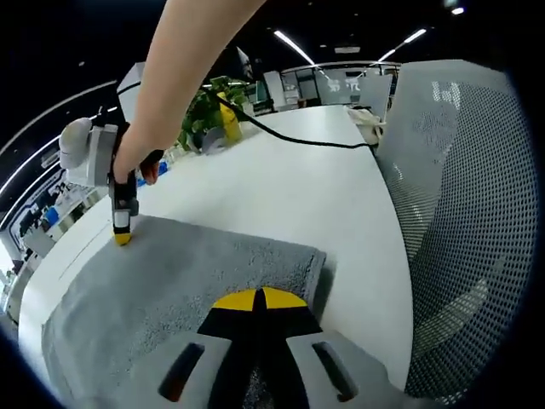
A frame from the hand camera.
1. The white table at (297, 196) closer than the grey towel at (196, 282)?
no
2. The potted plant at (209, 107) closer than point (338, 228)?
no
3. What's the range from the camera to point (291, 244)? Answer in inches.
5.3 inches
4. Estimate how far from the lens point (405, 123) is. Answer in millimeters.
201 millimeters
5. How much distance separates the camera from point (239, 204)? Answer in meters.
0.244 meters
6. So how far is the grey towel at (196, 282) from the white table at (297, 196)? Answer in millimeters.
156 millimeters
